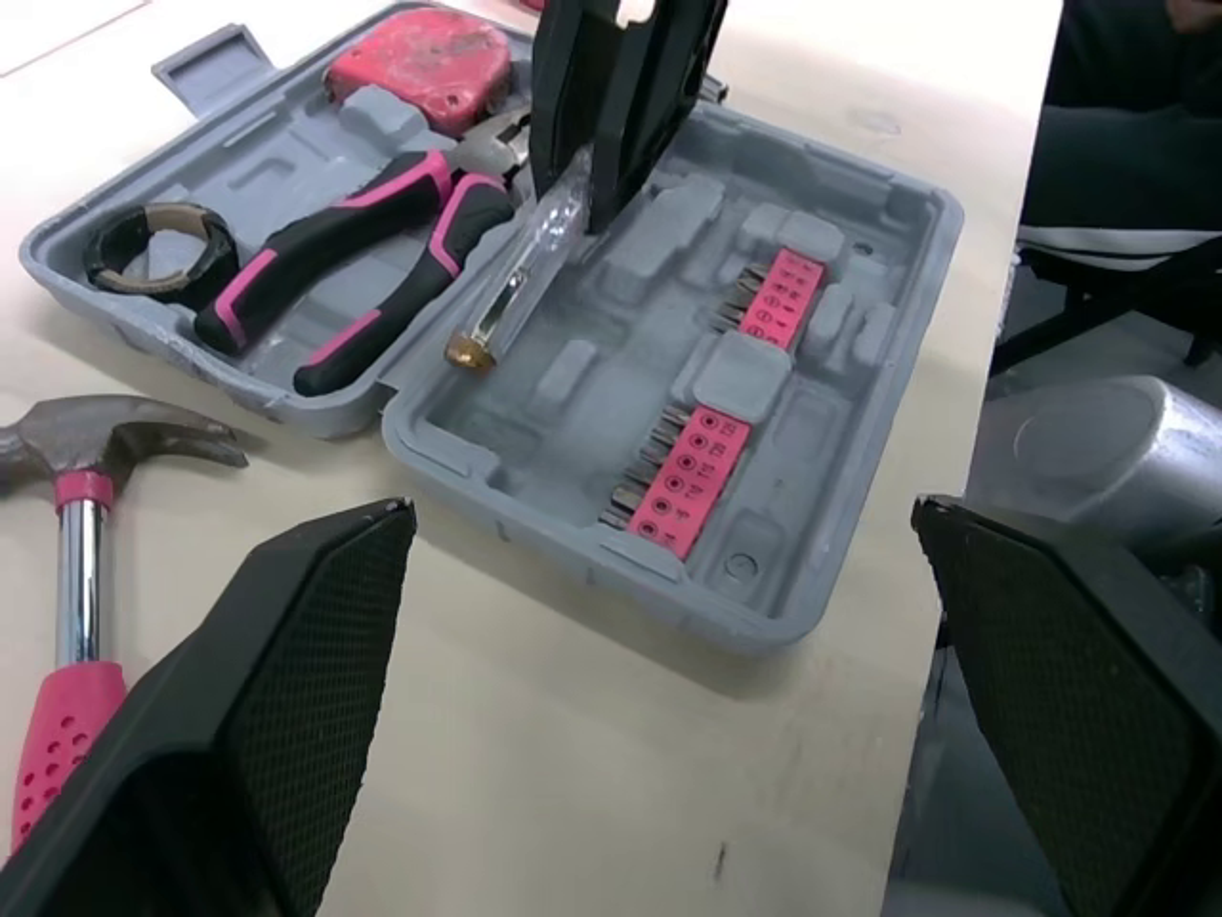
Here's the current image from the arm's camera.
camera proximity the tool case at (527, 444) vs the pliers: The tool case
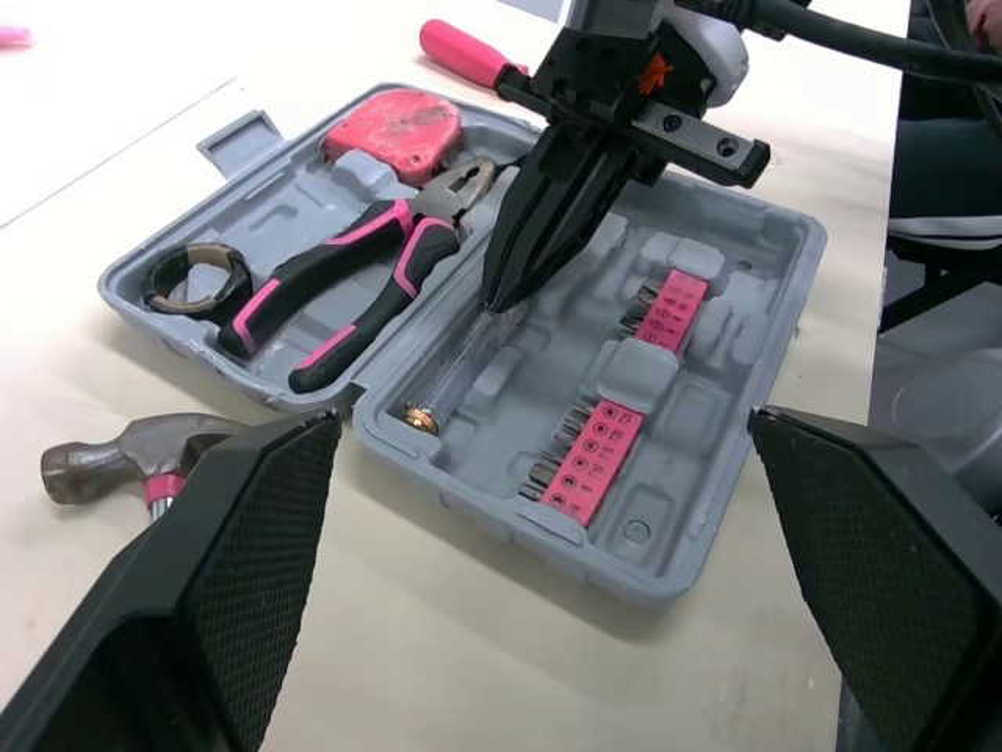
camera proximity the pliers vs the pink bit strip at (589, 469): The pink bit strip
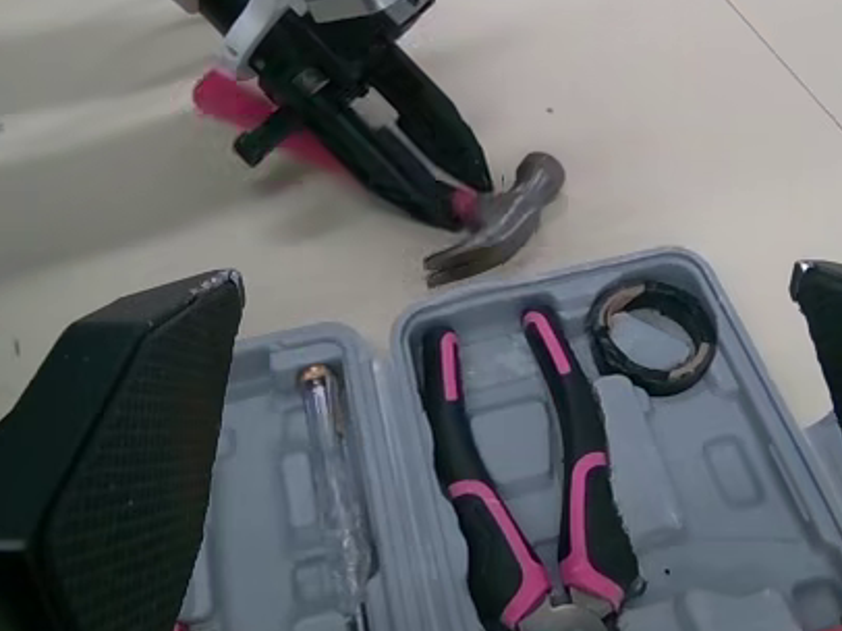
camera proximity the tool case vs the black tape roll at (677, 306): The tool case
